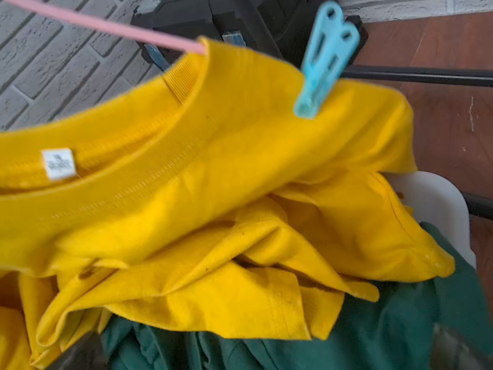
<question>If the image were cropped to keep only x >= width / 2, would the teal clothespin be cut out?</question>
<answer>no</answer>
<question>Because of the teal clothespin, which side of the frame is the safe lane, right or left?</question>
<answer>left</answer>
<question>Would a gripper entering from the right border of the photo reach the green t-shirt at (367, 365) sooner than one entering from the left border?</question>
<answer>yes</answer>
